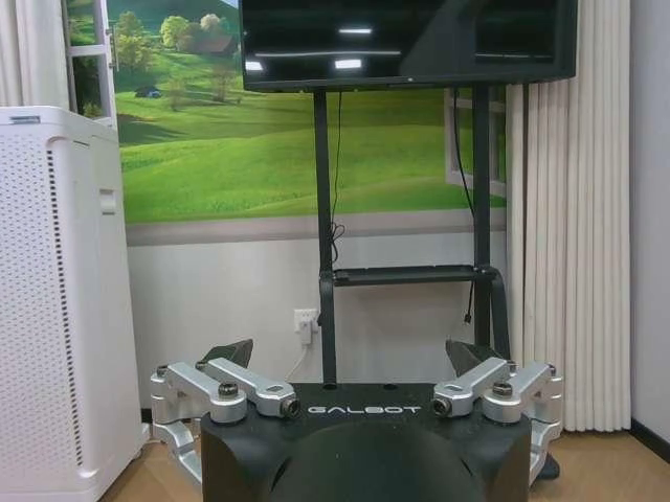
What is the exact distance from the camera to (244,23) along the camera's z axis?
3.791ft

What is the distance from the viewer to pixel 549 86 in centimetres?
126.9

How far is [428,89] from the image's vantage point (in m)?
1.416

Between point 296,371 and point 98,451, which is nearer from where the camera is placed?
point 98,451

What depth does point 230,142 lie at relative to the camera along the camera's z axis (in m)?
1.464

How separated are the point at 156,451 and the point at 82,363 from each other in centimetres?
52.1

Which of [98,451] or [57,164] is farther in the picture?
[98,451]

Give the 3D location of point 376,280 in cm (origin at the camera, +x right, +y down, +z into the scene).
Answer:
(13.6, 7.6, 119.3)

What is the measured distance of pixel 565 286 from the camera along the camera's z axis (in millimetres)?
1331

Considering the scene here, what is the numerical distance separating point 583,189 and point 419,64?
2.155ft

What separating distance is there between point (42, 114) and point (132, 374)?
2.545ft

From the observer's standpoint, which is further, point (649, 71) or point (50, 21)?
point (50, 21)

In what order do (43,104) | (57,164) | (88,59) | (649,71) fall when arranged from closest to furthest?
(57,164)
(649,71)
(43,104)
(88,59)

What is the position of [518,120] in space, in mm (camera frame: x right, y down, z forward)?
(601, -426, 1294)

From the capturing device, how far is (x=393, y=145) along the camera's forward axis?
1444 millimetres

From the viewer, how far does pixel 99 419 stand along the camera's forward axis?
3.578 feet

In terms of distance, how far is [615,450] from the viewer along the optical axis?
1.300 metres

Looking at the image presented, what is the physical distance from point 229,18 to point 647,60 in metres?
1.345

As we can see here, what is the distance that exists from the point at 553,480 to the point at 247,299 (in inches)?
44.15

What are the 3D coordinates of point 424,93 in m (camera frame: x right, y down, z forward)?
(0.331, -0.562, 1.420)

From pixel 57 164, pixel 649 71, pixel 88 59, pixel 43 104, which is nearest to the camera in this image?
pixel 57 164

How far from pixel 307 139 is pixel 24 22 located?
0.966 meters

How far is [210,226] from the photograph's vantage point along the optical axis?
1499 millimetres
